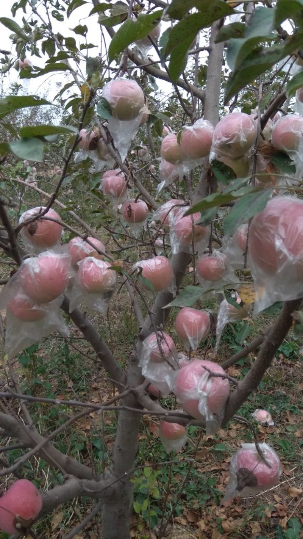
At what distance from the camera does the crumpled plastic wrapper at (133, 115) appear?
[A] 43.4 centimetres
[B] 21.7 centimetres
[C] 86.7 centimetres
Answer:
[C]
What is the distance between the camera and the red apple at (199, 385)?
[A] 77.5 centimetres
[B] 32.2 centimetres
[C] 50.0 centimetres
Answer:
[A]
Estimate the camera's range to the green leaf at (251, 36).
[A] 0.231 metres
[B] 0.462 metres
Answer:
[B]
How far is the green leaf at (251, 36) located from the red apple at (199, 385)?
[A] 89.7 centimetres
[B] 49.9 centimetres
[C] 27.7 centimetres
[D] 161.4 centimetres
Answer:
[B]
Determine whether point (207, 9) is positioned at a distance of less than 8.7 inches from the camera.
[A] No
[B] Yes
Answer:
[A]
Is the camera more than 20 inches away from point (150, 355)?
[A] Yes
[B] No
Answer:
[A]
